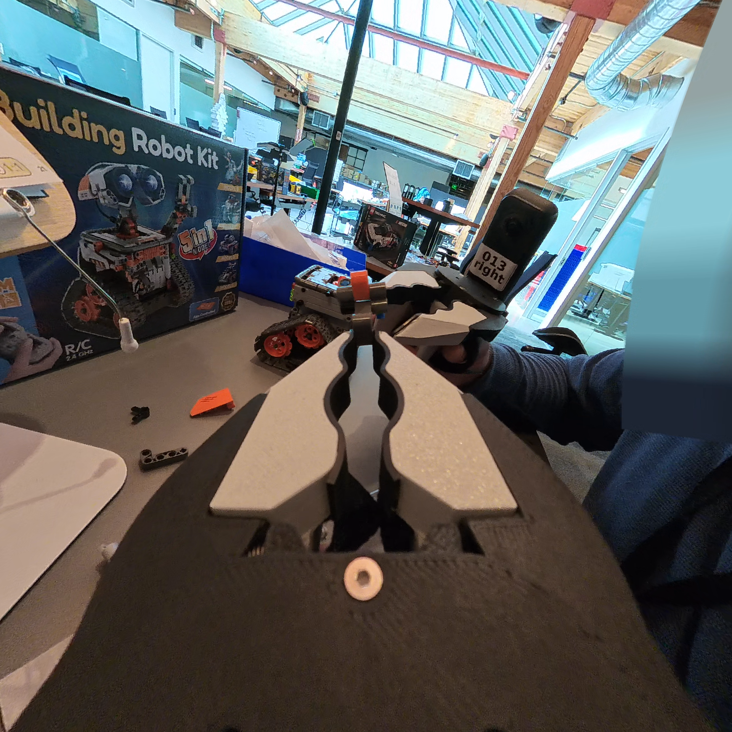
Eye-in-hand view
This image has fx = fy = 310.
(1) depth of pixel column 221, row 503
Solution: 0.06 m
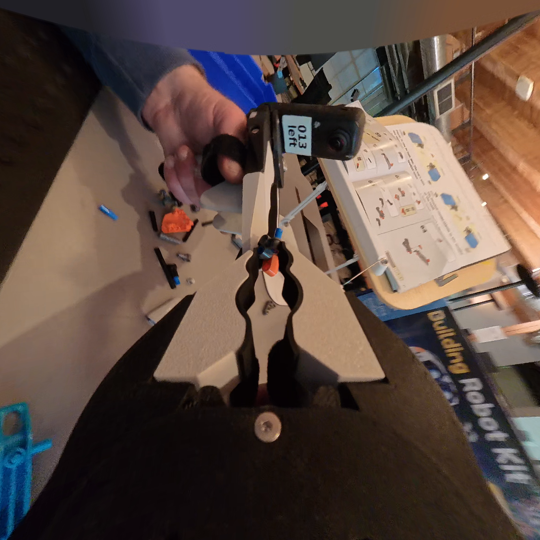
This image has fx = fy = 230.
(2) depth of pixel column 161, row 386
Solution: 0.06 m
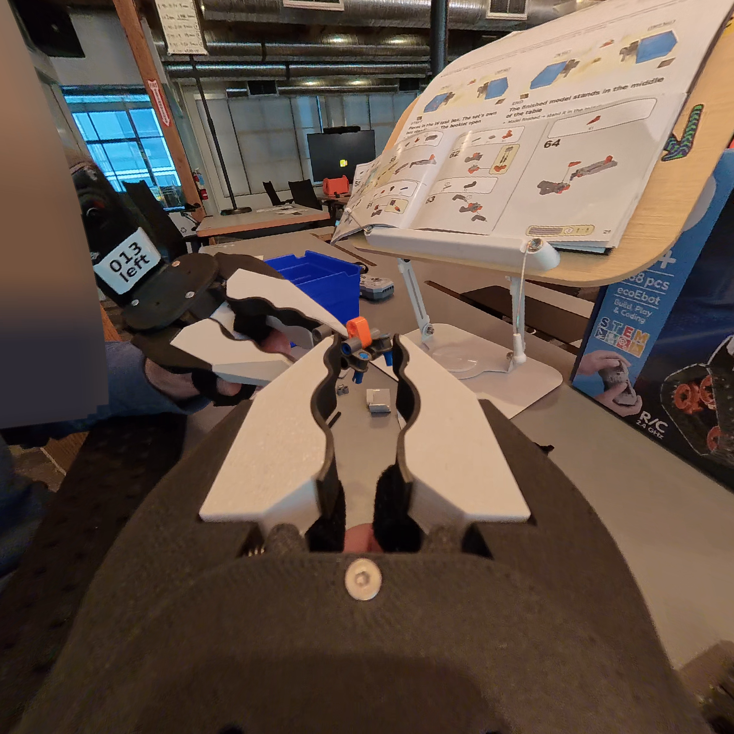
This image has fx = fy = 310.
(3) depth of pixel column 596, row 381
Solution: 0.33 m
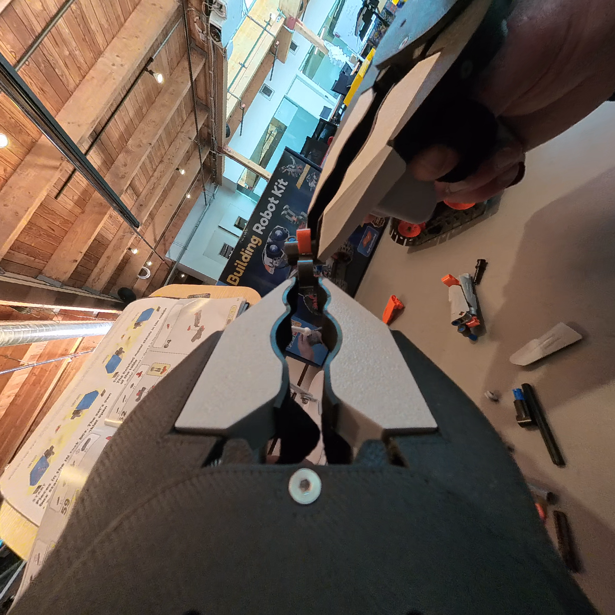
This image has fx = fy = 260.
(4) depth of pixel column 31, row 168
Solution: 2.70 m
